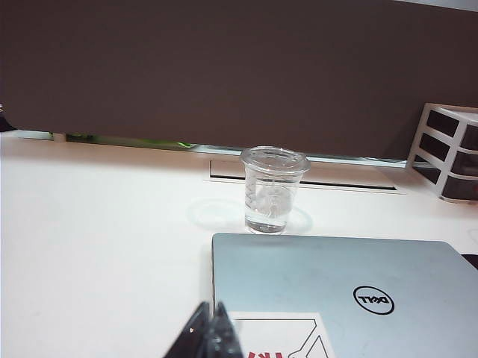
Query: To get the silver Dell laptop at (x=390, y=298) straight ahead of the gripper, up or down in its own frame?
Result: Down
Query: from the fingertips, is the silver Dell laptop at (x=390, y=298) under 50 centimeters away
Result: Yes
